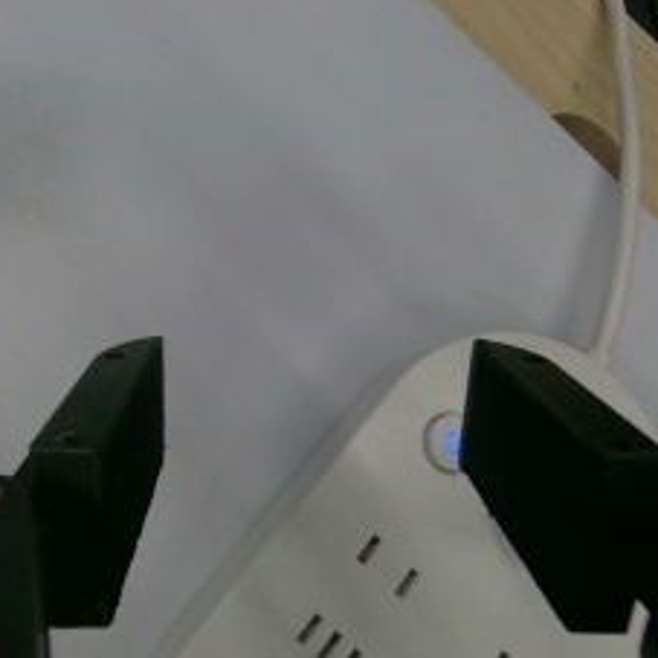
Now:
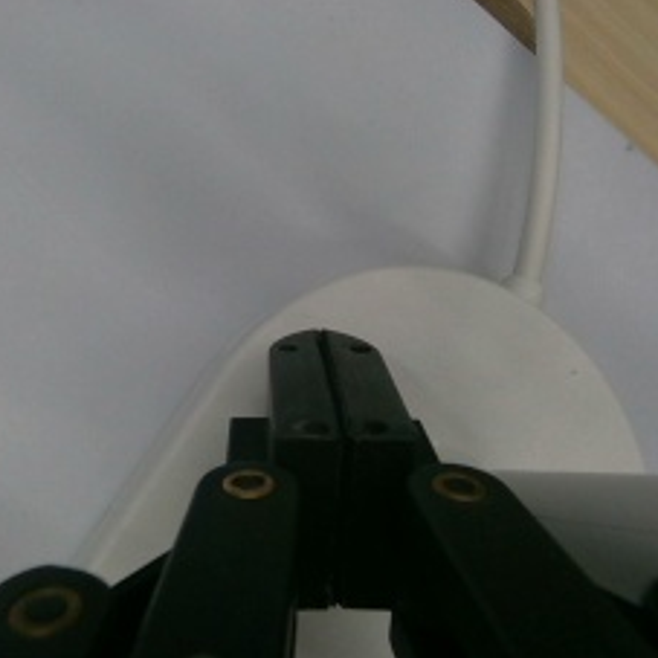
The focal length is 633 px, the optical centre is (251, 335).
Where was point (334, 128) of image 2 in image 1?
[462, 227]
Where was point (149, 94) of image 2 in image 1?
[335, 194]
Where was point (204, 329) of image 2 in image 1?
[361, 360]
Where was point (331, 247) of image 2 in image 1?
[454, 313]
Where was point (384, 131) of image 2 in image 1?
[498, 232]
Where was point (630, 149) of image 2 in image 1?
out of view
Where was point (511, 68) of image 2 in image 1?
[599, 190]
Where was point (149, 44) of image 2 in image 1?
[337, 159]
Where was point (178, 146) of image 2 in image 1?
[352, 231]
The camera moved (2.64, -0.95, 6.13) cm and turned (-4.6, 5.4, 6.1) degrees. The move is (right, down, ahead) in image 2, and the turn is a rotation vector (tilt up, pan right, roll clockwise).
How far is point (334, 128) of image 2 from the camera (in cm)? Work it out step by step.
In image 1: (462, 227)
Lens distortion: small
Without the rotation = (462, 227) rotated by (4.6, -5.4, -6.1) degrees = (386, 159)
Shift in x = 386 - 334 = 52 px
Pixels from centre = 386 - 251 = 135 px
Depth = (focal length * move right - pixels from centre * move ahead) / shift = (633 * 2.64 - 135 * 6.13) / 52 = (1671.12 - 827.55) / 52 = 843.57 / 52 = 16.2 cm
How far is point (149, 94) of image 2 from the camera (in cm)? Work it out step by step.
In image 1: (335, 194)
Lens distortion: small
Without the rotation = (335, 194) rotated by (4.6, -5.4, -6.1) degrees = (258, 136)
Shift in x = 258 - 149 = 109 px
Pixels from centre = 258 - 251 = 7 px
Depth = (focal length * move right - pixels from centre * move ahead) / shift = (633 * 2.64 - 7 * 6.13) / 109 = (1671.12 - 42.91) / 109 = 1628.21 / 109 = 14.9 cm
